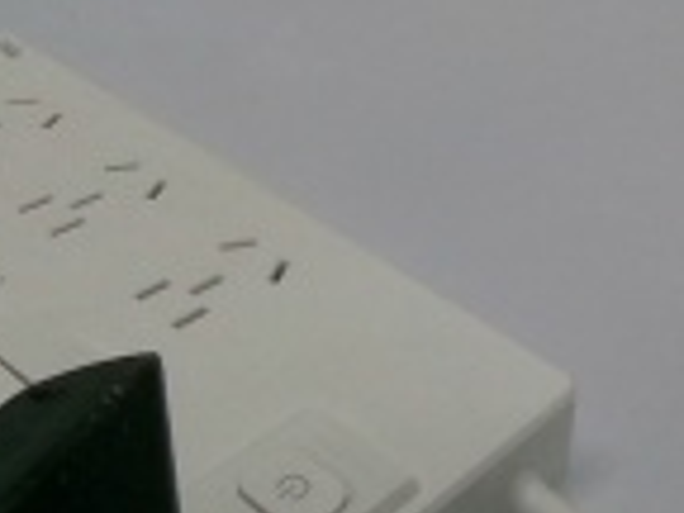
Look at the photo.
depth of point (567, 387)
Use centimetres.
20.4 cm

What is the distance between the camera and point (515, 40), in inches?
15.3 in

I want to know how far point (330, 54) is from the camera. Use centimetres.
37.7 cm

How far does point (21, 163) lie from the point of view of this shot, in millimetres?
270 mm

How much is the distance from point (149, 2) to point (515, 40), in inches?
5.4 in

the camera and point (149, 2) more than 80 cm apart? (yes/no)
No

